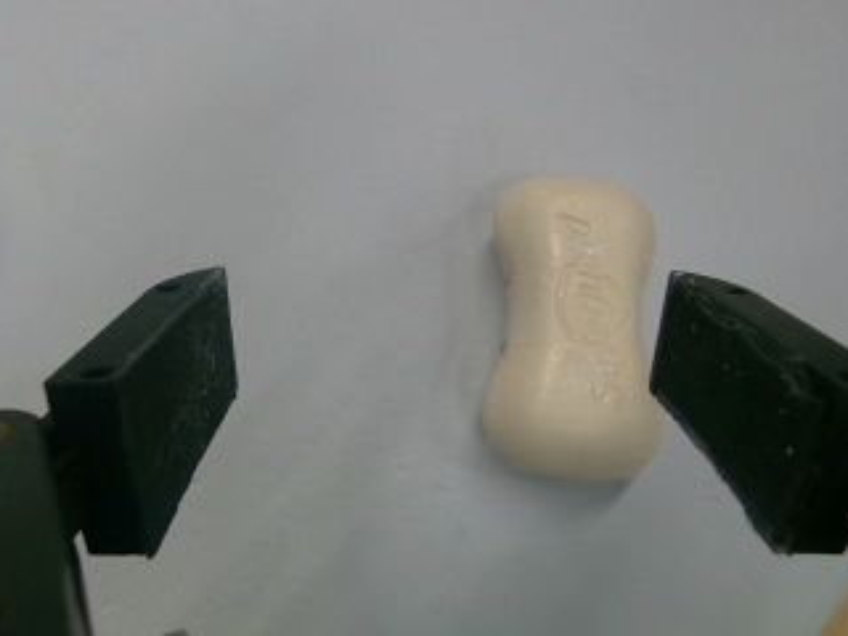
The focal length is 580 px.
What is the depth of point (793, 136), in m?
0.22
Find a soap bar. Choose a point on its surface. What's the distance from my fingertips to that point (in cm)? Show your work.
Where the fingertips would meet: at (433, 293), depth ≈ 10.8 cm
Soap bar: at (571, 409), depth ≈ 15.5 cm
Forward = object depth - fingertip depth = 15.5 - 10.8 = 4.7 cm
Right of the fingertips ≈ 3.9 cm
Down from the fingertips ≈ 2.9 cm
Total distance = sqrt(forward^2 + right^2 + down^2) = sqrt(4.7^2 + 3.9^2 + 2.9^2) = 6.8 cm
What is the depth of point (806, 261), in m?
0.21
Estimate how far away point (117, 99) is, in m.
0.21
